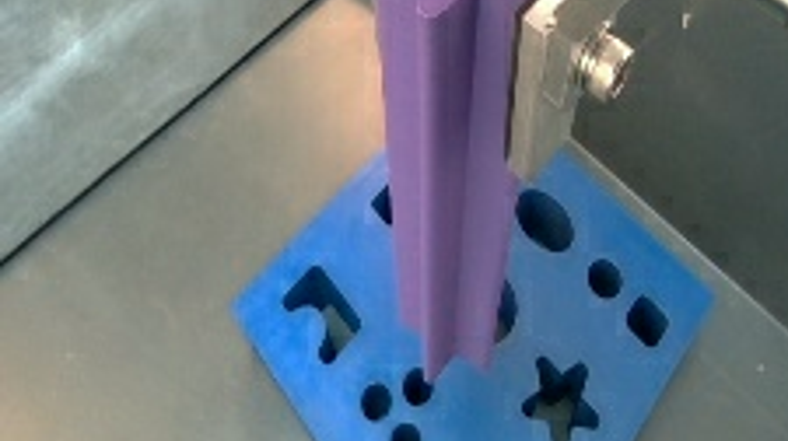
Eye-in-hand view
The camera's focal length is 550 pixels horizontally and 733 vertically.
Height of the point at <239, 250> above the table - 0.0 inches
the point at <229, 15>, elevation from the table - 1.2 inches
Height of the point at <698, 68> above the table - 3.9 inches
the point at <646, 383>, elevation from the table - 1.9 inches
